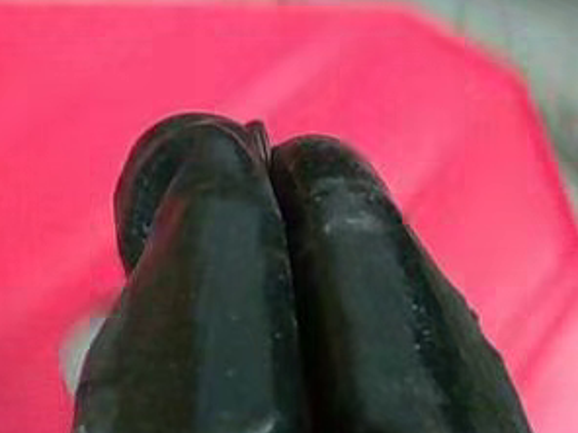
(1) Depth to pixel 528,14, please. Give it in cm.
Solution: About 90.0 centimetres from the camera.
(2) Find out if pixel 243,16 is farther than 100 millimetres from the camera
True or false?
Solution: true
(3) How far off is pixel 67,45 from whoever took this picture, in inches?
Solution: About 9.3 inches.
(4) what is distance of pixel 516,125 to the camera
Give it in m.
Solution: It's 0.246 metres away.
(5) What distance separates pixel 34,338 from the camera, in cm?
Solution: I'd say 18.4 centimetres.
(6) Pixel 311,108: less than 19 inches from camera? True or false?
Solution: true
